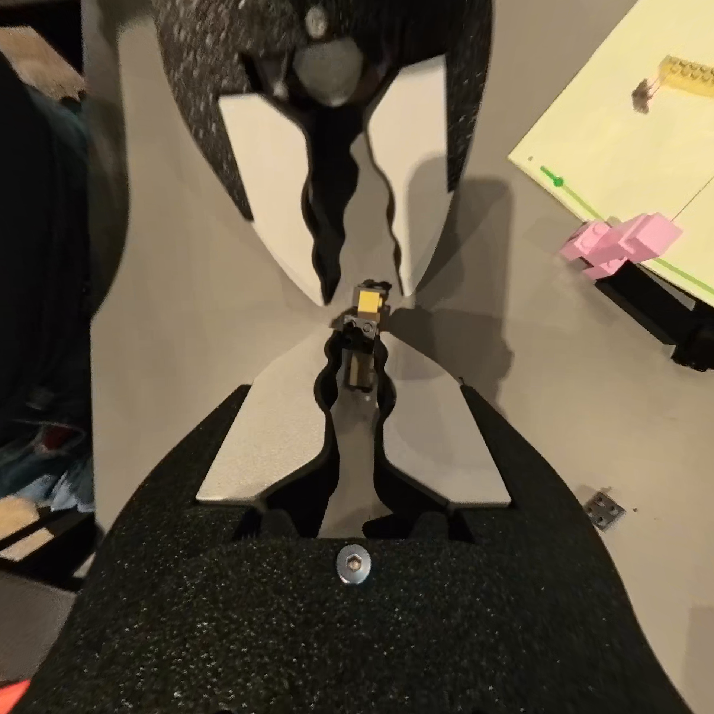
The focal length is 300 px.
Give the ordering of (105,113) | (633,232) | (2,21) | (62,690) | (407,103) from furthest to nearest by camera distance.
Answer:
(2,21) → (105,113) → (633,232) → (407,103) → (62,690)

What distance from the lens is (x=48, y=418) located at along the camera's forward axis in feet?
0.694

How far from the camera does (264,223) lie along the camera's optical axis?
12.6 centimetres

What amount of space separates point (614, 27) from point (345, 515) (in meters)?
0.294

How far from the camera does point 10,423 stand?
0.676 ft

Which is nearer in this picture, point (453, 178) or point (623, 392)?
point (453, 178)

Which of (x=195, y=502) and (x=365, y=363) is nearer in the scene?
(x=195, y=502)

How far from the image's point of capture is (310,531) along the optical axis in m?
0.181

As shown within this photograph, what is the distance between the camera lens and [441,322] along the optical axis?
6.59 inches

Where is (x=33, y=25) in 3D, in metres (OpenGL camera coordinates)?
(-0.273, 0.280, -0.253)

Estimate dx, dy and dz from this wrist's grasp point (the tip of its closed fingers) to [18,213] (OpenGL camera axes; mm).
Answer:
(-194, 73, -29)

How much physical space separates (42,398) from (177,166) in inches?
7.03

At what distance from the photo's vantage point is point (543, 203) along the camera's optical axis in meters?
0.158

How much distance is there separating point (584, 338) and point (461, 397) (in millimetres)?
118

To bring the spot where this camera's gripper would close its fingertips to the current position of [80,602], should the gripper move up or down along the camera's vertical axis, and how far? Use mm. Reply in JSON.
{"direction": "down", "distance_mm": 49}

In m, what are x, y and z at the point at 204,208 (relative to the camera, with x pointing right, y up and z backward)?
(-0.088, 0.086, -0.174)

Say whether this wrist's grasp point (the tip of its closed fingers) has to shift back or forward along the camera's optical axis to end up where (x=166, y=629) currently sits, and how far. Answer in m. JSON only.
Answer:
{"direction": "back", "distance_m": 0.101}

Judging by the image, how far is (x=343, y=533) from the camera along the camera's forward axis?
18.1 cm

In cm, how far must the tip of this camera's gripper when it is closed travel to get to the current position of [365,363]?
1.4

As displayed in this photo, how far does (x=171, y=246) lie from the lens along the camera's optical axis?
0.177 m

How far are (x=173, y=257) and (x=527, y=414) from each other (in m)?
0.224

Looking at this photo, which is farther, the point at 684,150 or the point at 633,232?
the point at 684,150

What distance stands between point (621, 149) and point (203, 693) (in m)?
0.242

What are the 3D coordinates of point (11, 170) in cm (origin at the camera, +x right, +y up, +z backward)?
(-19.4, 10.5, -16.8)

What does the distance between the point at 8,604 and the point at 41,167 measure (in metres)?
0.357

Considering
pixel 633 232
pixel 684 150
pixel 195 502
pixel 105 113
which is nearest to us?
pixel 195 502

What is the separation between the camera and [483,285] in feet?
0.538
